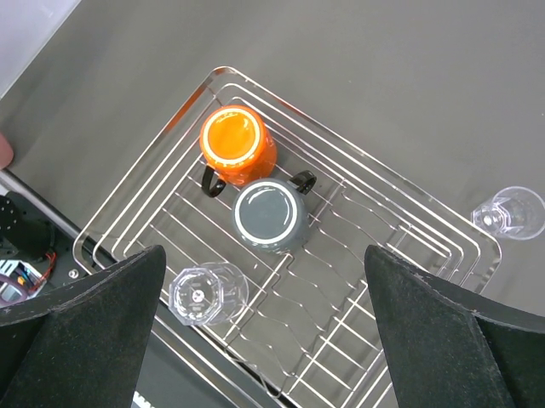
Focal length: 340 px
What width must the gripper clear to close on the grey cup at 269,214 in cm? 8.6 centimeters
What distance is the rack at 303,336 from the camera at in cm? 45.7 centimeters
